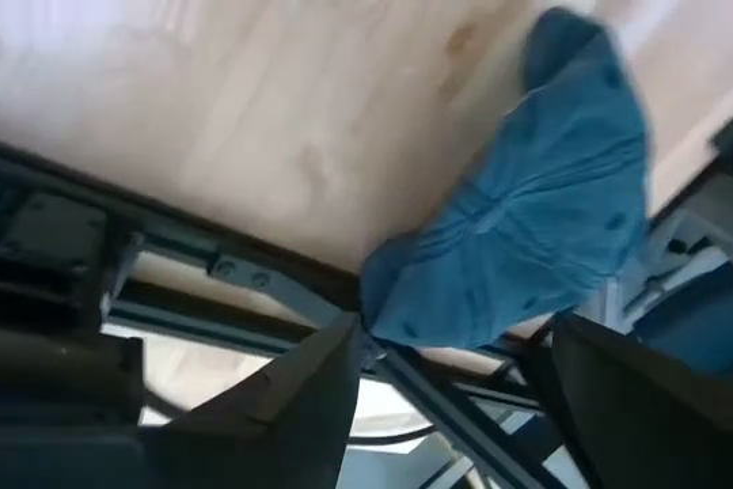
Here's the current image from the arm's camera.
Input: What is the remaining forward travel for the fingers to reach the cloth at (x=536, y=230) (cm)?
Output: 9.6 cm
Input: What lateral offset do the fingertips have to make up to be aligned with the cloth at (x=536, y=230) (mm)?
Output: 47 mm to the right
